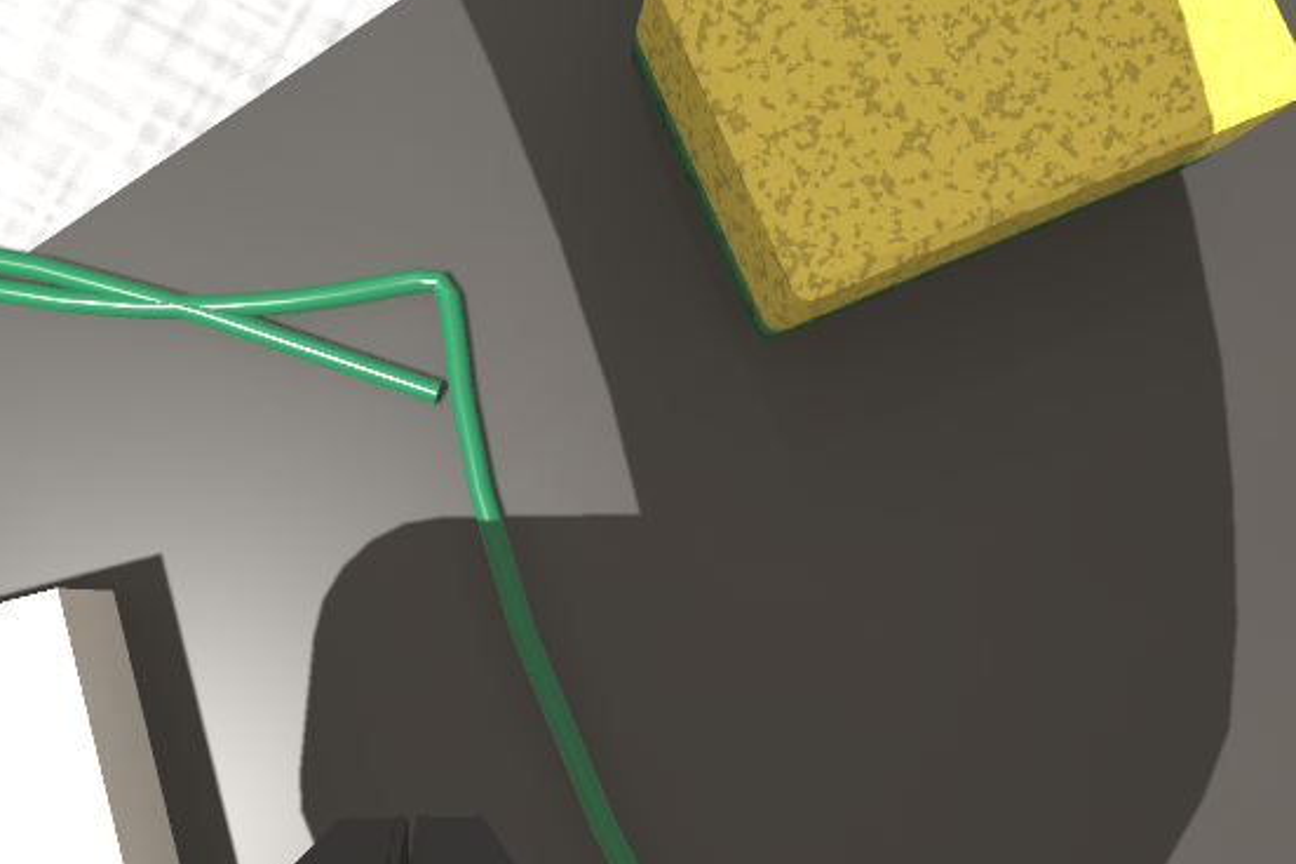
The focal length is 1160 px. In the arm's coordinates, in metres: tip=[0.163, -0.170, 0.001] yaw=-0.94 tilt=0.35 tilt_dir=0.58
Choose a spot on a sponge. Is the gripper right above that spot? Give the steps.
Sponge: at (940, 97)
Where the gripper would land: (443, 762)
Gap right in the image ≈ 0.073 m
Gap up in the image ≈ 0.098 m
Image right, in the arm's axes = (cos(yaw), sin(yaw)) = (cos(-0.94), sin(-0.94)) = (0.590, -0.808)
Image up, in the arm's axes = (-sin(yaw), cos(yaw)) = (0.808, 0.590)
Move = gap right * image right + gap up * image up = 0.073 * (0.590, -0.808) + 0.098 * (0.808, 0.590) = (0.122, -0.001) m
Target = tip + move = (0.163, -0.170) + (0.122, -0.001) = (0.285, -0.171) m
Length of the move = sqrt(0.122^2 + (-0.001)^2) = 0.122 m
Lined up (within 0.02 m)? 0.122 >= 0.02, so no
